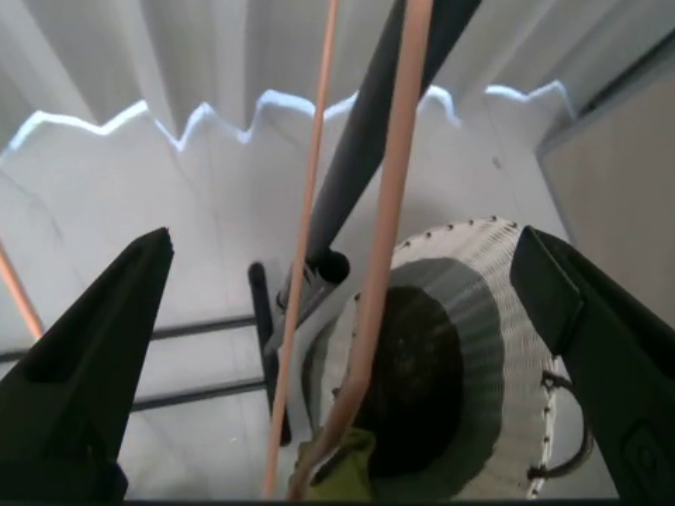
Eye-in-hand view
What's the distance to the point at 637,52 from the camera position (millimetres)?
Around 1189 millimetres.
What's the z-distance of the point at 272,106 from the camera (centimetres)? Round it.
Roughly 119 centimetres.
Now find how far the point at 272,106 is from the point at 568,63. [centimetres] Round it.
83 centimetres
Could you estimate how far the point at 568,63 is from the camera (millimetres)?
Estimated at 1287 millimetres.
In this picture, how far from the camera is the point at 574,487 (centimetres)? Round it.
About 109 centimetres.
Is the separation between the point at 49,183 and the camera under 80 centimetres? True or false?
false
